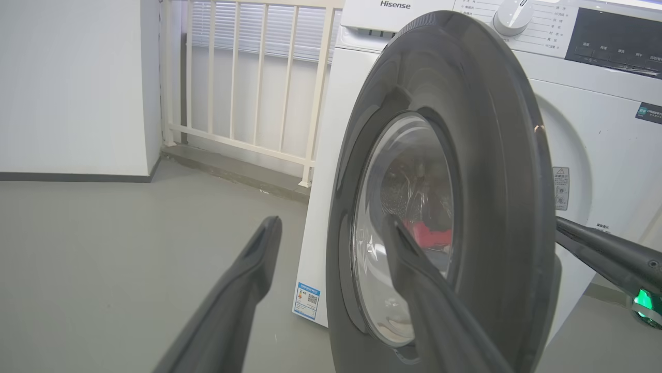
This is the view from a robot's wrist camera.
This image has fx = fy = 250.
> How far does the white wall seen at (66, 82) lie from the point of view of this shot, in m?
1.22
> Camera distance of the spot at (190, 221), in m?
1.16
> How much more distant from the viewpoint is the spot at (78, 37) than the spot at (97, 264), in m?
0.36
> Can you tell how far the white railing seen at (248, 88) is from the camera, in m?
1.50
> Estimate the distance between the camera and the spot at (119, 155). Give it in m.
1.41
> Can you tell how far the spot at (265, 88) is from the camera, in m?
1.47
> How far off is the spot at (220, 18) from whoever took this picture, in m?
1.41
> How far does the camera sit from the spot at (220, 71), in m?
1.51
